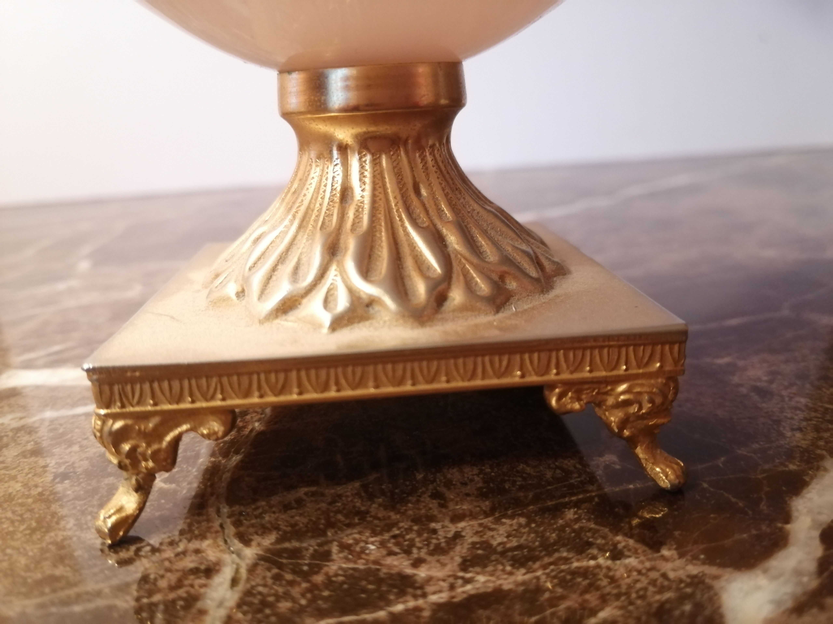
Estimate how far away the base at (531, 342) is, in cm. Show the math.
Endpoints: (91, 391), (688, 334)
Actual size ≈ 14.8 cm
Size in the image = √((688 - 91)² + (391 - 334)²) = 600 px
Focal length ≈ 650 px
Distance = focal length × actual size / size in the image = 650 × 14.8 / 600 = 16.0 cm
